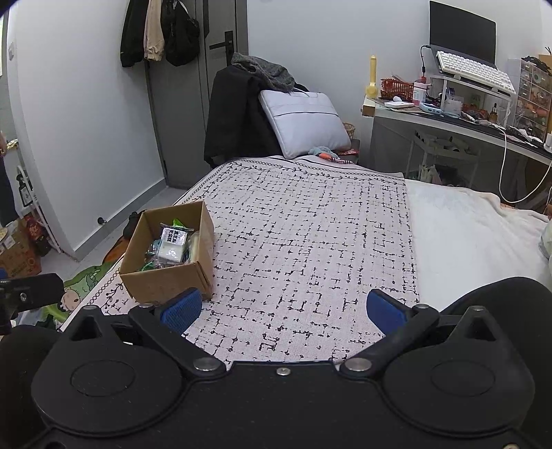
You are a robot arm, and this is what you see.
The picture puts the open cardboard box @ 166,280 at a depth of 390 mm.
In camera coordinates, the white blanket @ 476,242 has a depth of 512 mm.
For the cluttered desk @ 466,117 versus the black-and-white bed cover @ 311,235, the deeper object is the cluttered desk.
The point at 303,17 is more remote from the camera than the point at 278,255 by 399 mm.
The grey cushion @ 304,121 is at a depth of 904 mm.
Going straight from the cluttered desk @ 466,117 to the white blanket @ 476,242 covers 554 mm.
